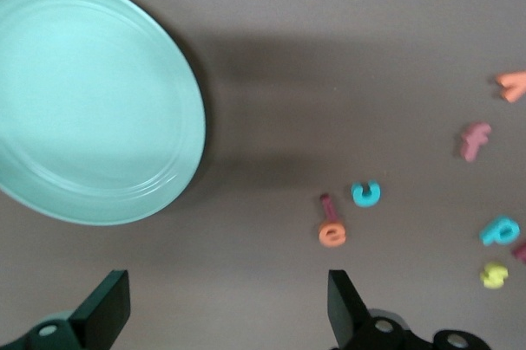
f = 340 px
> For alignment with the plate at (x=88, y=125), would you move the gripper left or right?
left
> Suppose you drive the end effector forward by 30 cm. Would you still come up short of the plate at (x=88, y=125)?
no
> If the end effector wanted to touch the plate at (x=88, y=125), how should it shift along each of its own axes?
left 12.3 cm, then up 7.3 cm, then forward 11.7 cm
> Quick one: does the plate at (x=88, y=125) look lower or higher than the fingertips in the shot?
higher
